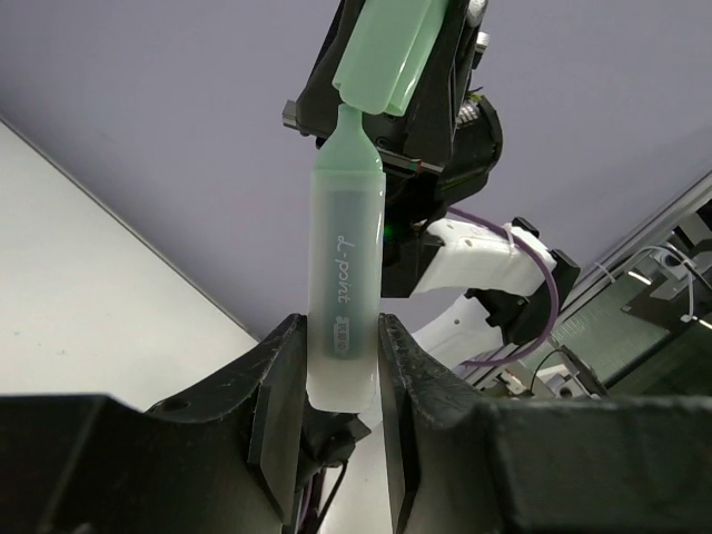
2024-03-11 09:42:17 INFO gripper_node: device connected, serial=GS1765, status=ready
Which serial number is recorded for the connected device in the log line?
The recorded serial number is GS1765.
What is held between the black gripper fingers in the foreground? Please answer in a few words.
A pale green highlighter
In terms of depth, which comes first from the camera: the pale green highlighter at pixel <345, 278> or the surface at <411, 308>?
the pale green highlighter at pixel <345, 278>
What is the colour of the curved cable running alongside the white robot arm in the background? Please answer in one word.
Purple
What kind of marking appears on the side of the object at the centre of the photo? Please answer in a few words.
White printed lettering
The surface at <642, 166> is how far from the pale green highlighter at pixel <345, 278>? Round it.
about 78 centimeters
